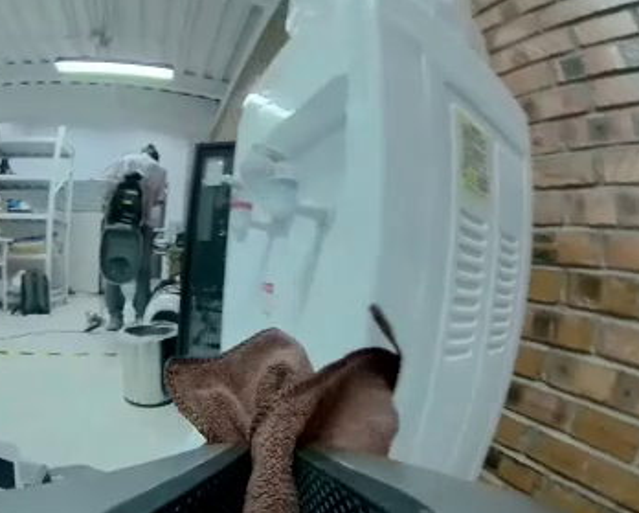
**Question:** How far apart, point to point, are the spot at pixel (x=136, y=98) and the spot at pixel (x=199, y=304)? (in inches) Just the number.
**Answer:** 147.1

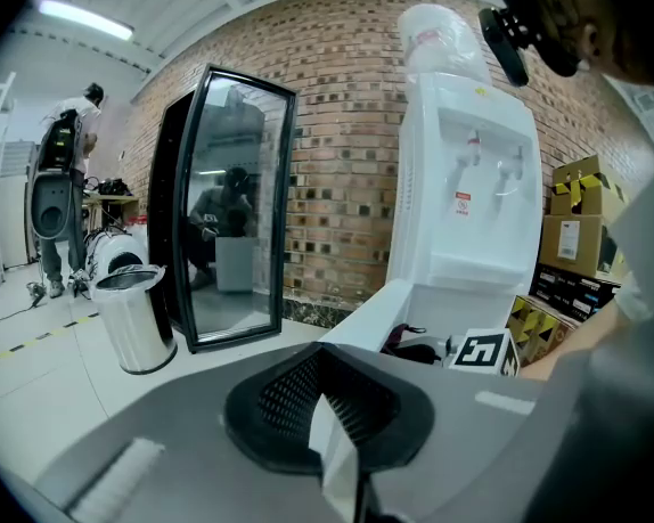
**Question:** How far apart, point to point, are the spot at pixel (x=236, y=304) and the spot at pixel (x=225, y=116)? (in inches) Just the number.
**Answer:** 27.4

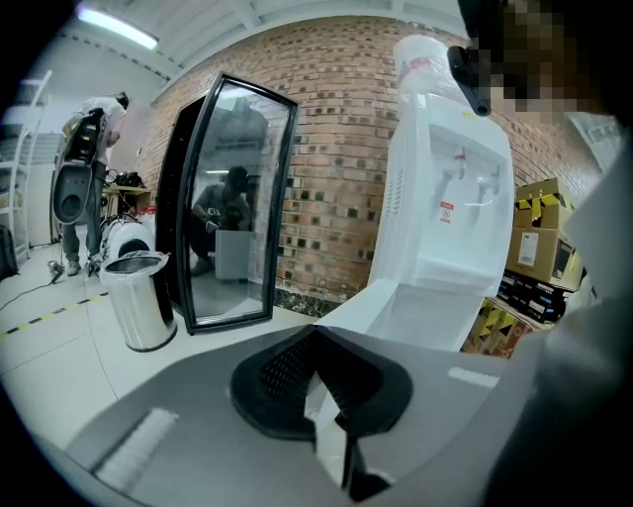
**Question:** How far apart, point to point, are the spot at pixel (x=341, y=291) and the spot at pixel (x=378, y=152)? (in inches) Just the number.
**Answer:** 28.0

